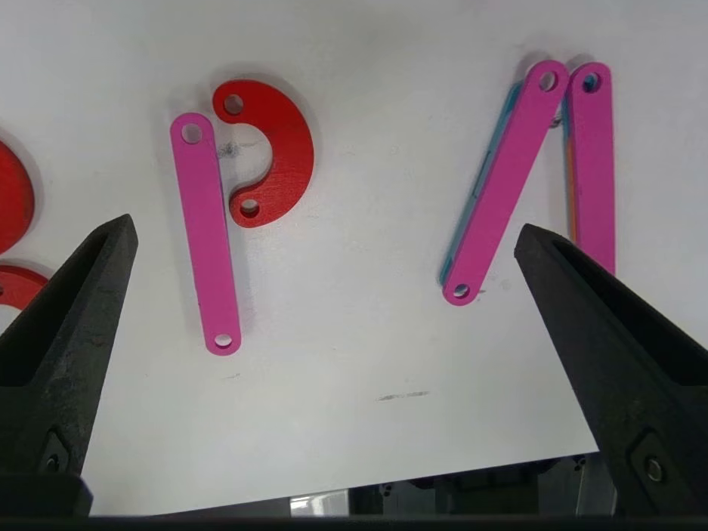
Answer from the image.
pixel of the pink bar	205,232
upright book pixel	upright book not found
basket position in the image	no basket in view
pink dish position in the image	not visible
